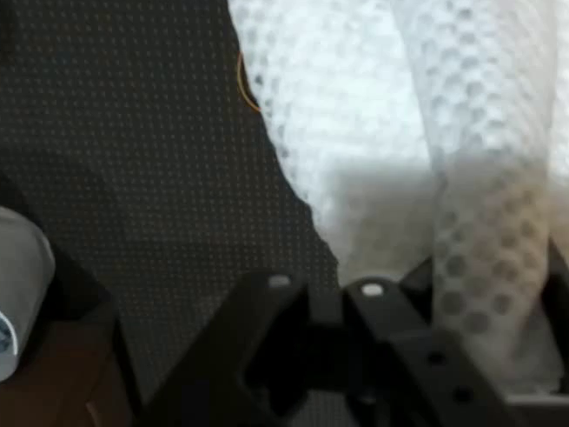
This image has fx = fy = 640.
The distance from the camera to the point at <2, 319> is 63.5 inches.
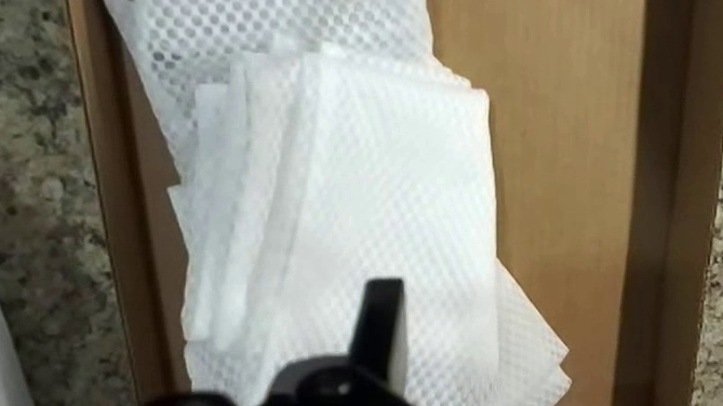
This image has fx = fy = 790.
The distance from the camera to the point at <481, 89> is 17.2 inches.
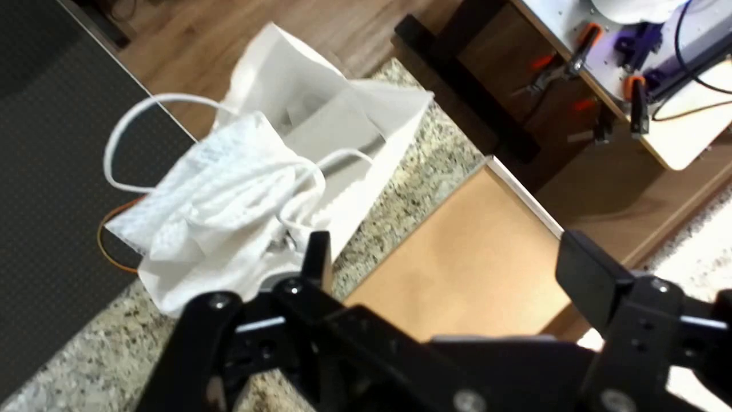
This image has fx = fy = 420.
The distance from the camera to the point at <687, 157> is 30.0 inches.
